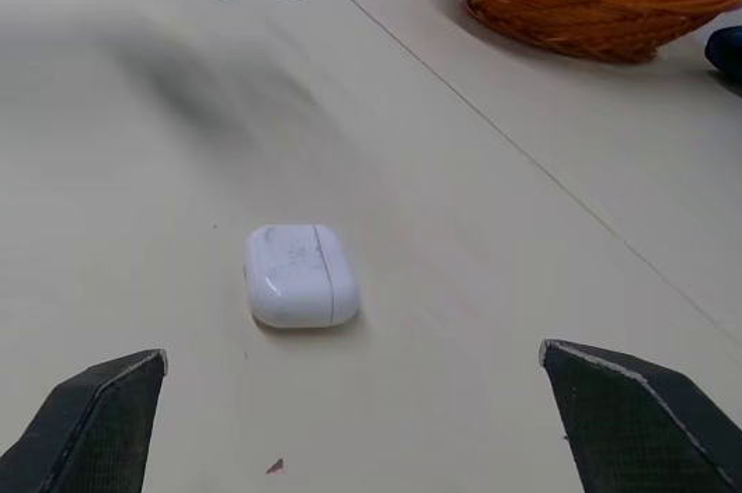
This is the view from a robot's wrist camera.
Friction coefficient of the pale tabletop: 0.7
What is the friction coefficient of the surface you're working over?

The friction coefficient of the surface is 0.7.

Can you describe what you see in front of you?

A small white earbud case lies on a pale surface between two dark gripper fingers, with an orange-brown woven-looking object and part of a dark blue item at the top right.

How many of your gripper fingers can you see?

Two fingers.

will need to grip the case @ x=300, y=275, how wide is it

0.044m or so.

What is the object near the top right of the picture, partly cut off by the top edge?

It is an orange-brown object that looks like a woven basket or a bundle of strands.

